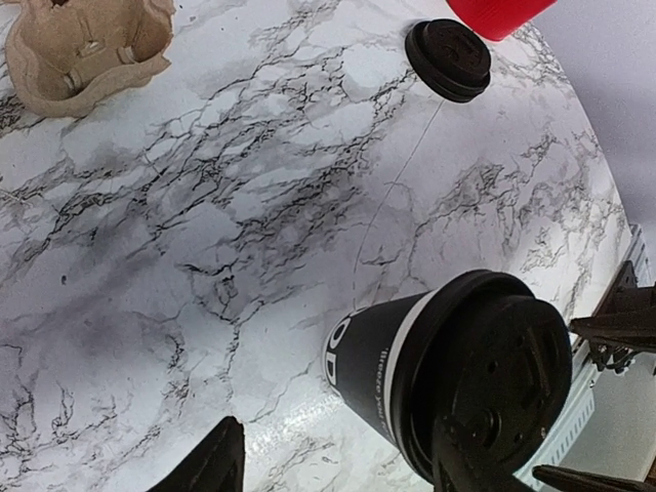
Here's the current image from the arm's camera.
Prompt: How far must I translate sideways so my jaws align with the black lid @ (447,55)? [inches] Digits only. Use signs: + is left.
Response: -3.8

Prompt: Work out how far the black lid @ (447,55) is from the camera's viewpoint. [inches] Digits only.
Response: 10.2

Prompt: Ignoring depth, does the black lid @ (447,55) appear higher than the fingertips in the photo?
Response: yes

